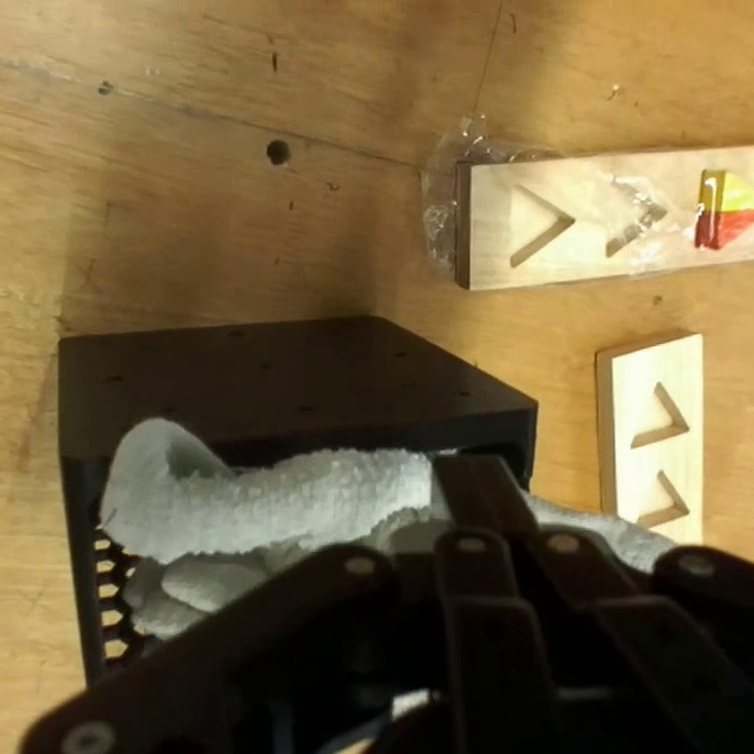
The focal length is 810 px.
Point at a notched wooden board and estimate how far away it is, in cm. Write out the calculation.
Location: (583, 218)
Endpoints: (658, 151), (665, 270)
Size in pixels = sqrt((665 - 658)**2 + (270 - 151)**2) = 119 px
True size ~ 5.4 cm
Distance from the camera = focal length * true size / size in pixels = 810 * 5.4 / 119 = 36.8 cm
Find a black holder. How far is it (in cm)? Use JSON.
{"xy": [275, 369], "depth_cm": 27.1}
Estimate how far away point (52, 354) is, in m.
0.319
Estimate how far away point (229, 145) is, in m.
0.316
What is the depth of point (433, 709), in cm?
9.4
